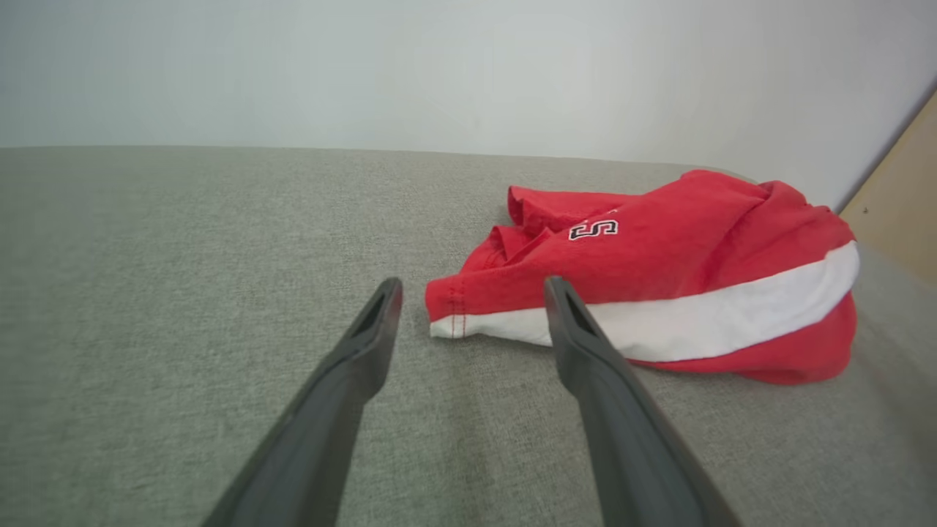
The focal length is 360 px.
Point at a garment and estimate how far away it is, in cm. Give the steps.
Location: (707, 264)
Opposite edges: (482, 244), (849, 290)
Size in pixels = √((849 − 482)² + (290 − 244)²) = 370 px
Real size ≈ 20.6 cm
Depth = focal length × real size / size in pixels = 360 × 20.6 / 370 = 20.0 cm
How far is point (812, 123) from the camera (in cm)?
80.8
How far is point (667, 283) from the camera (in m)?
0.184
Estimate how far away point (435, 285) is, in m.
0.165
